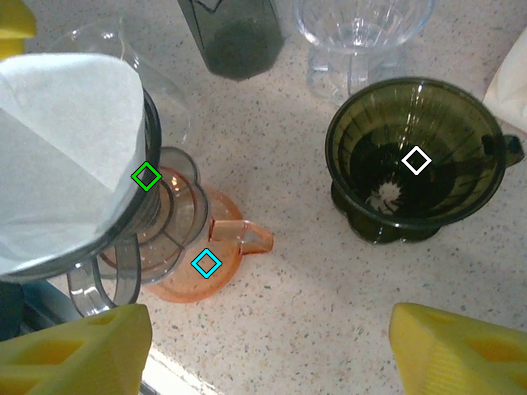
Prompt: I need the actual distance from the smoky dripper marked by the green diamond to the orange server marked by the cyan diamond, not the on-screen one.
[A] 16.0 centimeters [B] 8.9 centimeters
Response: [A]

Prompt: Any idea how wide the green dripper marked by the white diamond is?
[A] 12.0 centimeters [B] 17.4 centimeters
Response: [A]

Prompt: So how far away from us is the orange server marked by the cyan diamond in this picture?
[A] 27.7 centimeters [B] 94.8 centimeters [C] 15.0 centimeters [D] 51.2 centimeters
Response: [A]

